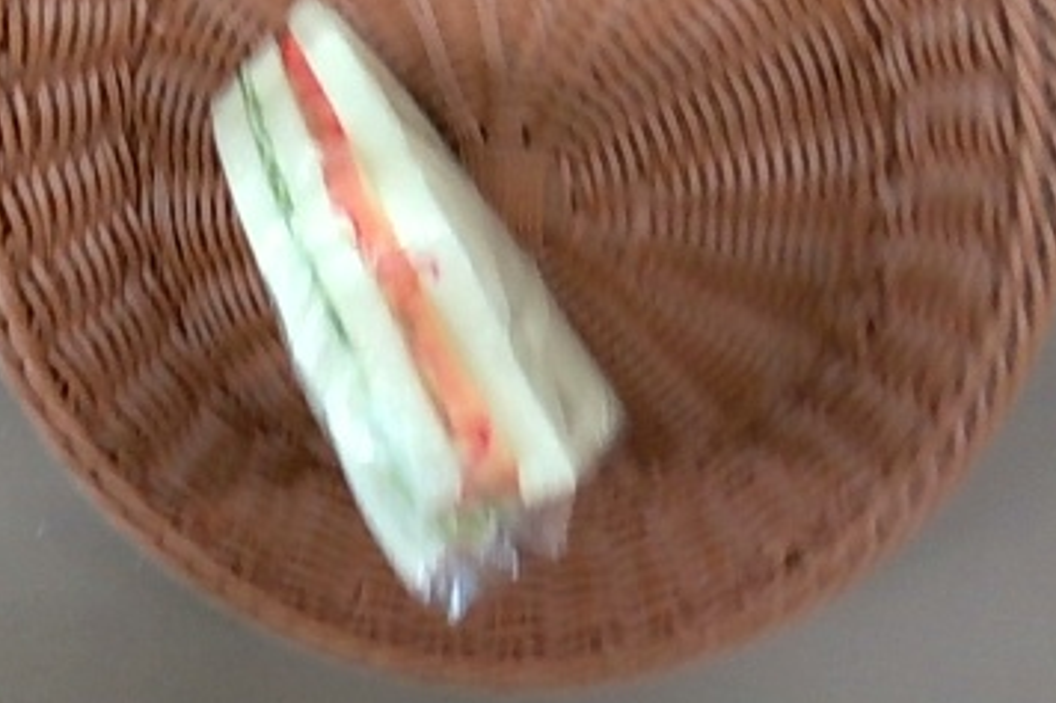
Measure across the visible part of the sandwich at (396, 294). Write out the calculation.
True span ≈ 6.0 cm
Edges: (293, 360), (501, 228)
Span in pixels = sqrt((501 - 293)^2 + (360 - 228)^2) = 246 px
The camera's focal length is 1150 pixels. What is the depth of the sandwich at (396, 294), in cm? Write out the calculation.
Depth = focal length * true span / span in pixels = 1150 * 6.0 / 246 = 28.0 cm
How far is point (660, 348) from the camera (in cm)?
35.6
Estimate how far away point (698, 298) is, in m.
0.348
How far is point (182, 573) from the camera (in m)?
0.351
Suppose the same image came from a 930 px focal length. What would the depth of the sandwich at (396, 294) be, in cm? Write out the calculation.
Depth = focal length * true span / span in pixels = 930 * 6.0 / 246 = 22.7 cm
